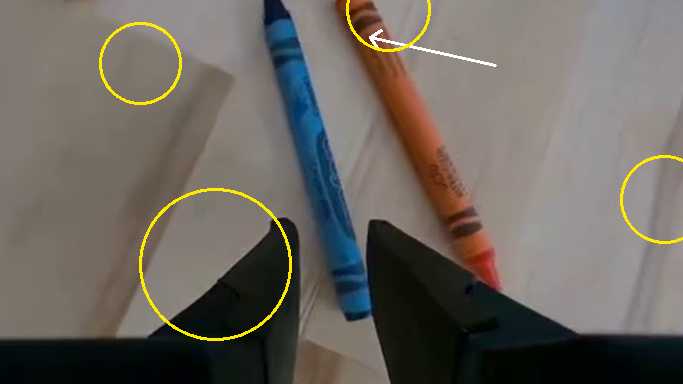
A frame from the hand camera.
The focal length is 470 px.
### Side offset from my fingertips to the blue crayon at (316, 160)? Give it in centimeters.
left by 0.5 cm

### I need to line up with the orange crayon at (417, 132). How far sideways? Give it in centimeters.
right by 2.2 cm

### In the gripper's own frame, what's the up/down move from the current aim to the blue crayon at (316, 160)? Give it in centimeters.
up by 1.3 cm

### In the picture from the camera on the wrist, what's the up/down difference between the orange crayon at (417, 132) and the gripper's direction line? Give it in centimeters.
up by 1.9 cm

